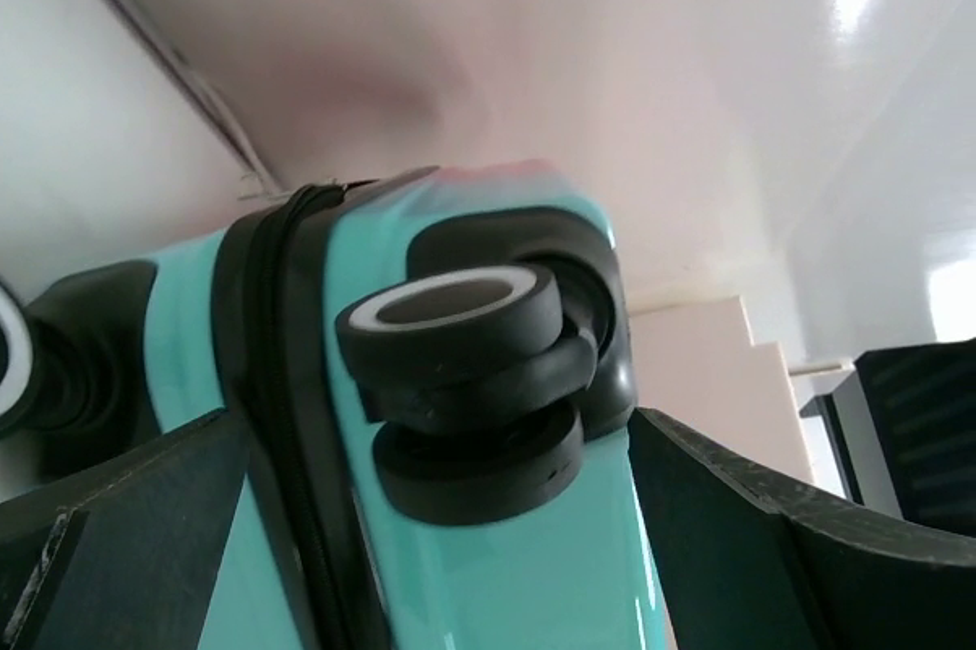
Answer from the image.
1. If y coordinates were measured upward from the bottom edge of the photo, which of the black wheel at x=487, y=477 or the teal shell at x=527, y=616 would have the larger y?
the black wheel
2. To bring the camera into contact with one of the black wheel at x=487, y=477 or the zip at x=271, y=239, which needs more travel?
the zip
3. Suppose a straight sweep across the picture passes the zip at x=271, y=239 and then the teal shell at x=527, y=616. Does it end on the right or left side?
right
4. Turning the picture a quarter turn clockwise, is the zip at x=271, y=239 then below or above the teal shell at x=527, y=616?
above
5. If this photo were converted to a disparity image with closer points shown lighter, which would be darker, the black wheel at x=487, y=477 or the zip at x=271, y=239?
the zip
